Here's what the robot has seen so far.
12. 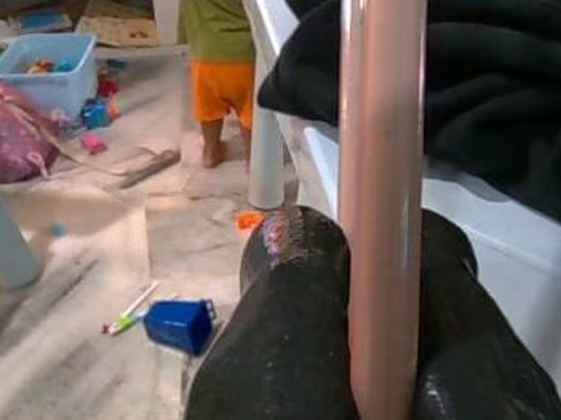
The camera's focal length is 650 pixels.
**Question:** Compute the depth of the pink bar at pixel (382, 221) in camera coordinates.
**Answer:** 2.5 inches

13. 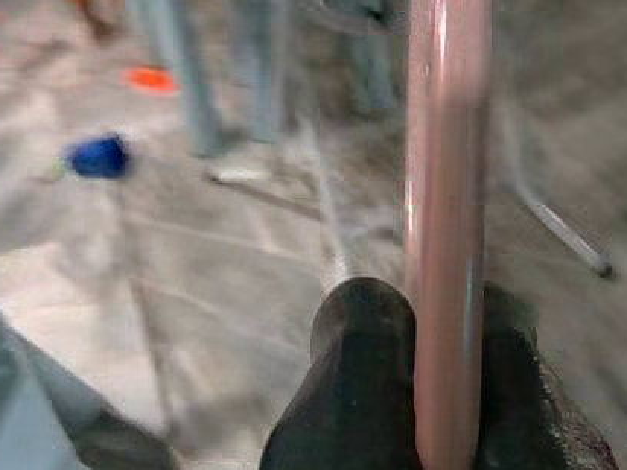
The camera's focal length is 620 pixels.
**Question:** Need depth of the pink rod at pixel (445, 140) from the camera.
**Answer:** 2.5 inches

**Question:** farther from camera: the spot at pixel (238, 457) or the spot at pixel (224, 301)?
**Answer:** the spot at pixel (224, 301)

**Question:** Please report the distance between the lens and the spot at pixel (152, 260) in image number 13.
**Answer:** 46.5 inches

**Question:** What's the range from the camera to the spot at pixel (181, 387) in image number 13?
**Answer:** 38.9 inches

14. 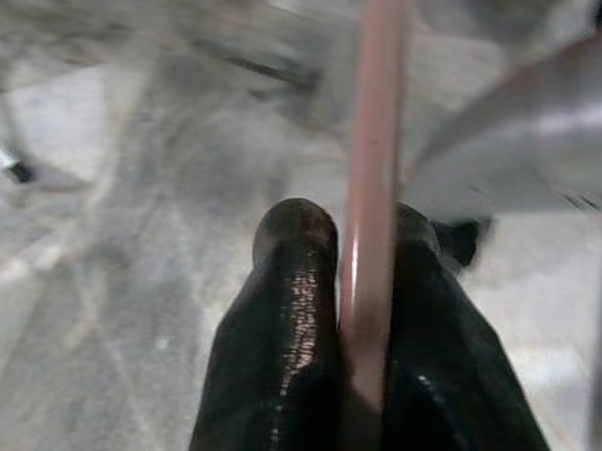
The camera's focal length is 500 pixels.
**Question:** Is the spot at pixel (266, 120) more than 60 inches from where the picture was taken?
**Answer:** no

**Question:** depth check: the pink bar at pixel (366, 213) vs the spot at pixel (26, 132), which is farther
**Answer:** the spot at pixel (26, 132)

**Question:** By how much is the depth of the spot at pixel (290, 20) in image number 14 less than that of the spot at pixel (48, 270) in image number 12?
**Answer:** 11.9 inches

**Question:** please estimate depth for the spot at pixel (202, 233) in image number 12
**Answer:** 53.1 inches

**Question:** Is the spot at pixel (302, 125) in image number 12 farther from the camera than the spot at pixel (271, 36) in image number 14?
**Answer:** no

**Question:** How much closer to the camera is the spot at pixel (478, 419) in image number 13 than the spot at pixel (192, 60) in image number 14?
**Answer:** 32.9 inches

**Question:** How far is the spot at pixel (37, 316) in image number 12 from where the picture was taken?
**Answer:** 45.6 inches

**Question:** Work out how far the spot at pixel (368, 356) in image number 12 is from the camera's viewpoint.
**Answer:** 2.4 inches

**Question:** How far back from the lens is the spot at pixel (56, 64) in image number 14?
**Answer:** 34.5 inches

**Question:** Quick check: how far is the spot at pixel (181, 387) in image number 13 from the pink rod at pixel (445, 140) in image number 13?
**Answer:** 38.7 inches

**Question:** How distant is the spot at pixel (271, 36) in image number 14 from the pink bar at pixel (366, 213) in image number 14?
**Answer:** 36.9 inches

